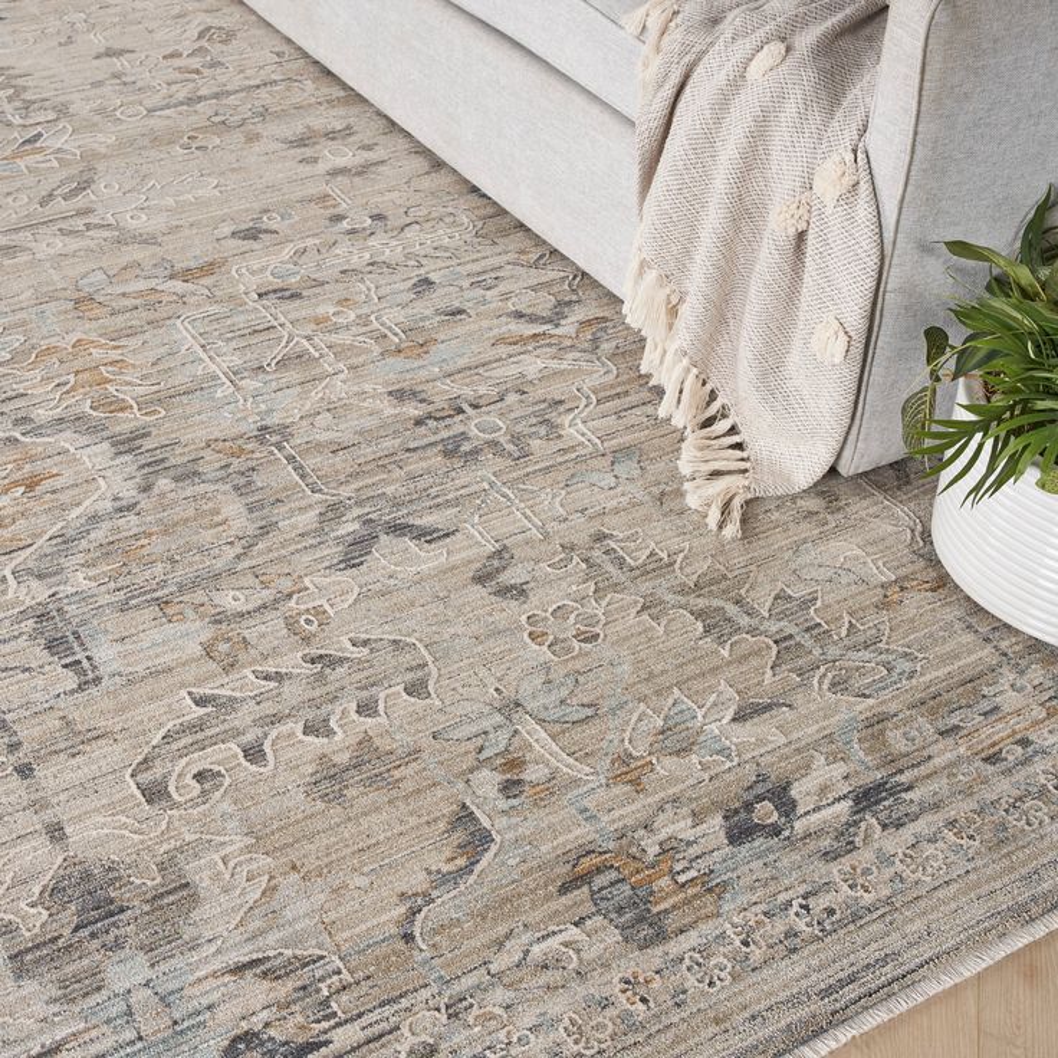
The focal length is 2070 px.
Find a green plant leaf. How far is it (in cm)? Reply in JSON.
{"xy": [1001, 263], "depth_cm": 239.6}
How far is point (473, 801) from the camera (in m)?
2.312
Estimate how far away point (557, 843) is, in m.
2.272
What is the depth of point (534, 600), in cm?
255.0
